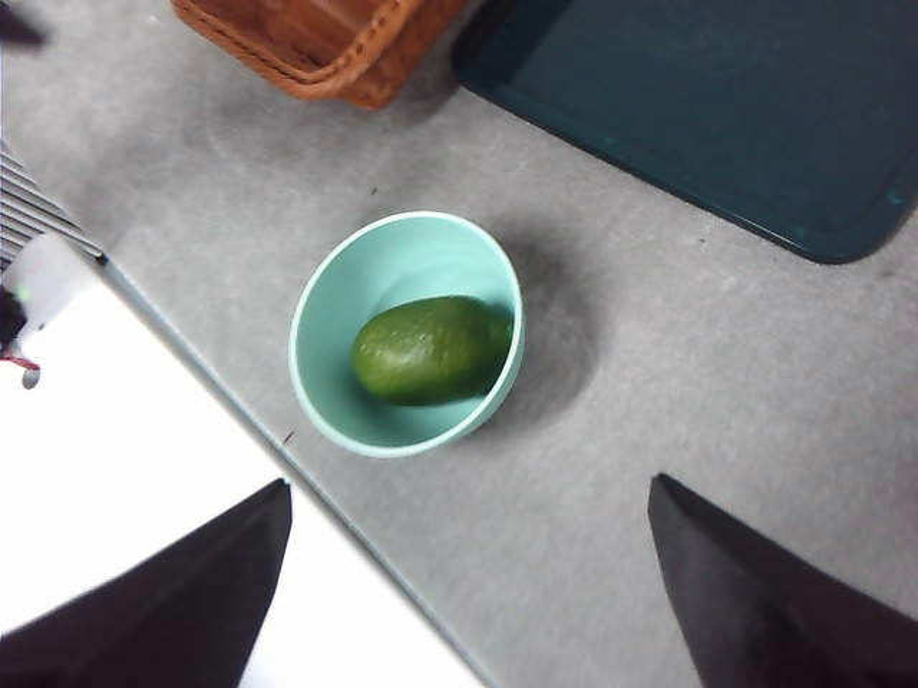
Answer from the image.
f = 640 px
Along the tool axis, the bowl located at (389, 264) sits beyond the tool tip by 237 millimeters.
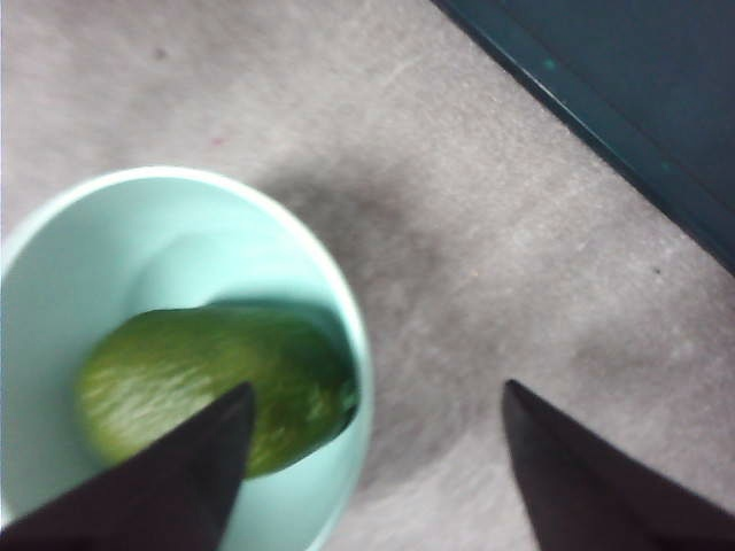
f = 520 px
Along the tool axis, the bowl located at (345, 299) sits beyond the tool tip by 16 millimeters.
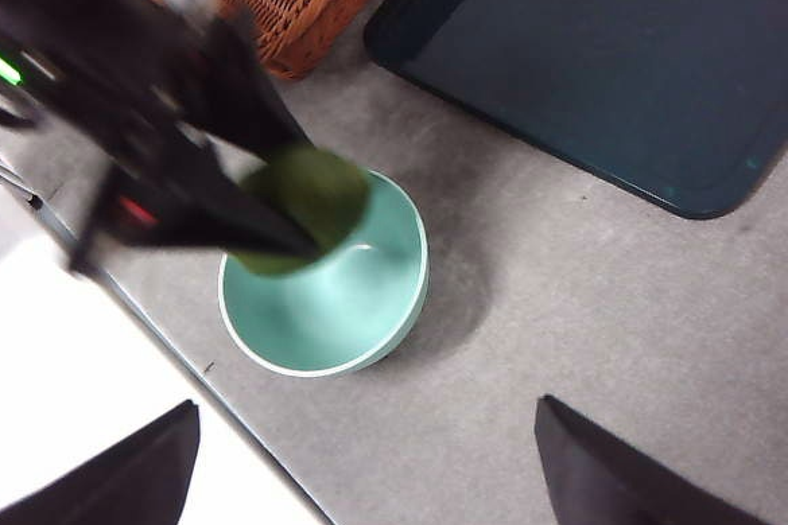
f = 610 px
Along the tool axis, the bowl located at (345, 315) sits beyond the tool tip by 226 millimeters.
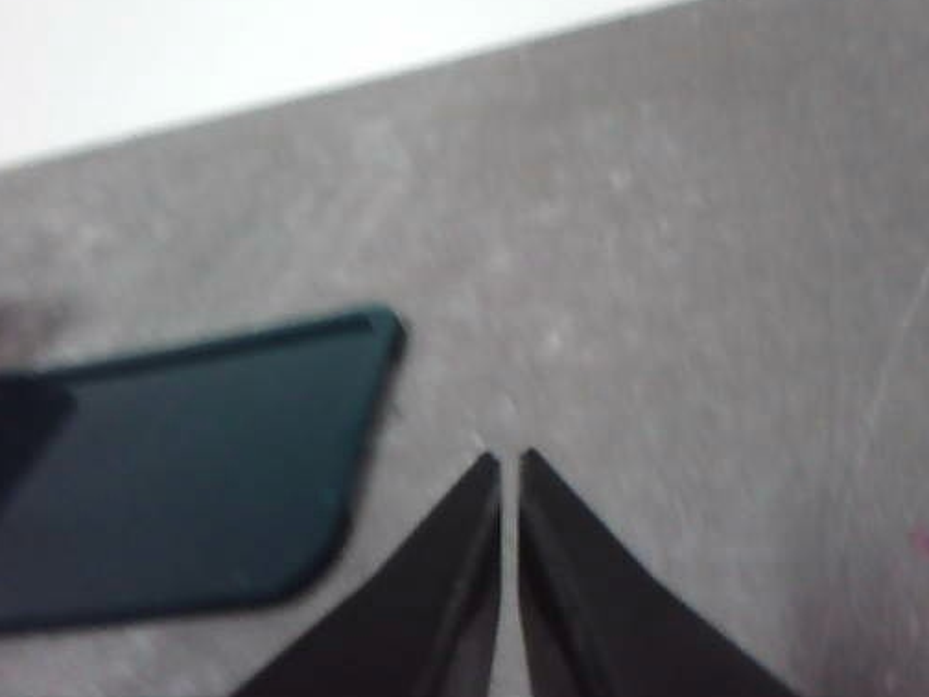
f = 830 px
Along the tool axis, the dark tray located at (161, 469) sits beyond the tool tip by 206 millimeters.
